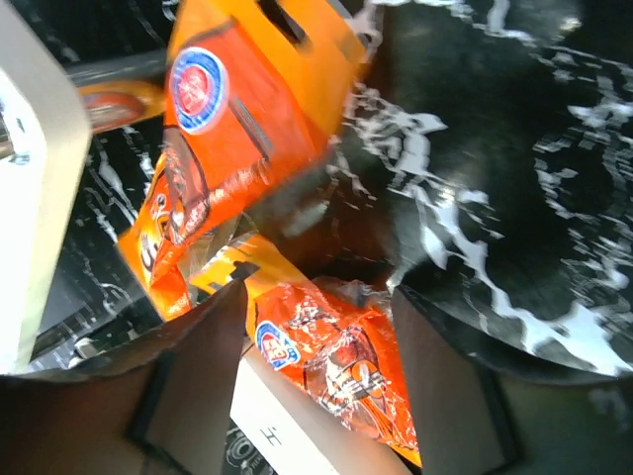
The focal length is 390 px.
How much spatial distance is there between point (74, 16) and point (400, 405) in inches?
8.72

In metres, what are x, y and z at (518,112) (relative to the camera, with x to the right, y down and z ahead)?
(0.052, -0.034, 0.101)

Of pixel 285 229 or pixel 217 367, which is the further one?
pixel 285 229

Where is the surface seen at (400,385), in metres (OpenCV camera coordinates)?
(0.031, 0.055, 0.149)

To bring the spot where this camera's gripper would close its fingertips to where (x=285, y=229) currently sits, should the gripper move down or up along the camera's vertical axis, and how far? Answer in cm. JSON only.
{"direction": "up", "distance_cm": 2.5}

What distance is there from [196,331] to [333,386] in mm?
89

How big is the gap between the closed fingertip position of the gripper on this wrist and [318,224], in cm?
2.8

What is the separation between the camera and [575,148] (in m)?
0.098

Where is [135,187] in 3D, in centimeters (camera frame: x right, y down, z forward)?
(-10.5, -3.1, 21.9)

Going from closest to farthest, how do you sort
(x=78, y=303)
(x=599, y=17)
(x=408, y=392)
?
1. (x=599, y=17)
2. (x=408, y=392)
3. (x=78, y=303)

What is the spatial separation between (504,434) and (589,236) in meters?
0.074

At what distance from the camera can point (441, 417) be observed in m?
0.084

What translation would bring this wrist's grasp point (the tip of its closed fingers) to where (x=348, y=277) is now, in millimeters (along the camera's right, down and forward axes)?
(14, -4, 13)

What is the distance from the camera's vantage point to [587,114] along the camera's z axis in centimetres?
9.3

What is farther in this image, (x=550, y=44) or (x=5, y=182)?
(x=5, y=182)

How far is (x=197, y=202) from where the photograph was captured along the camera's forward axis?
0.128 meters

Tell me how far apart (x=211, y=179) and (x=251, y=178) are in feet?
0.051

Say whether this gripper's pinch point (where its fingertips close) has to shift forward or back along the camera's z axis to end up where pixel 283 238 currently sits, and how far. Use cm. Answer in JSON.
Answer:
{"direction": "forward", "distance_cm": 2.3}

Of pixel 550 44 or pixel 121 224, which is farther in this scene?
pixel 121 224

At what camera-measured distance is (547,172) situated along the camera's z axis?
0.104m

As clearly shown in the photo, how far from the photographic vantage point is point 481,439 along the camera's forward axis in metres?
0.064

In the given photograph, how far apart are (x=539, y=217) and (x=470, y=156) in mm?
26

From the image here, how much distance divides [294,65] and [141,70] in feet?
0.262

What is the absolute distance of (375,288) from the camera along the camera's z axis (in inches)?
5.97

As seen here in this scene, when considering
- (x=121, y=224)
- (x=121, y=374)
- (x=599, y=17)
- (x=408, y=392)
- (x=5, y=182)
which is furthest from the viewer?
(x=121, y=224)

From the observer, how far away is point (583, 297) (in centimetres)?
11.4

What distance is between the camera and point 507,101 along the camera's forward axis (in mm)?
101
